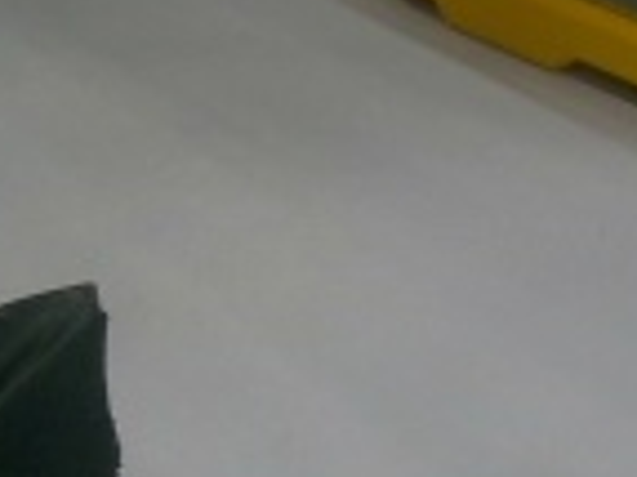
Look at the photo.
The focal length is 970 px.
Q: Of the point at (434, 229) and the point at (269, 28), which has the smaller depth? Answer in a sentence.
A: Checking the point at (434, 229) against the point at (269, 28), the one with less depth is the point at (434, 229).
Q: Which object has the greater depth, the point at (608, 238) or the point at (153, 332)? Answer in a sentence.
A: Between the point at (608, 238) and the point at (153, 332), the one lying at greater depth is the point at (608, 238).
Q: checking depth order, the point at (425, 274) or the point at (416, 73) nearer the camera? Answer in a sentence.
A: Of the point at (425, 274) and the point at (416, 73), the lower depth value goes to the point at (425, 274).
